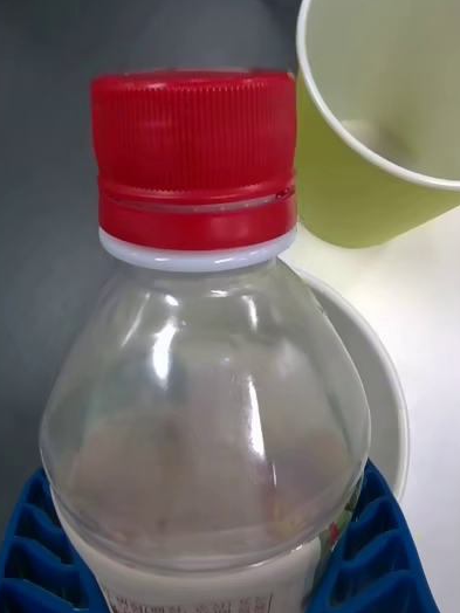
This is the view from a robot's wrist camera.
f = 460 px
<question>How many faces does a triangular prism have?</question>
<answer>A triangular prism has five faces.</answer>
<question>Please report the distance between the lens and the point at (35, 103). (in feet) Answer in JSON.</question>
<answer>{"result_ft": 4.4}</answer>
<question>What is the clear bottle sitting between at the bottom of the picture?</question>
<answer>Two blue ribbed gripper fingers</answer>
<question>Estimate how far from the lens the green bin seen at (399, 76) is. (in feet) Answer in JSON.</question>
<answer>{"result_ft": 1.5}</answer>
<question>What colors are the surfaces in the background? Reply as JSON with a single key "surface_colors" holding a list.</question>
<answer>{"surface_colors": ["dark gray", "white"]}</answer>
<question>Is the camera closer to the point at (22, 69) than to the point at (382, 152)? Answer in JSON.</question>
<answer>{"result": false}</answer>
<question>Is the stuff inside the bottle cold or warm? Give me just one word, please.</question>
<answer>Unknown</answer>
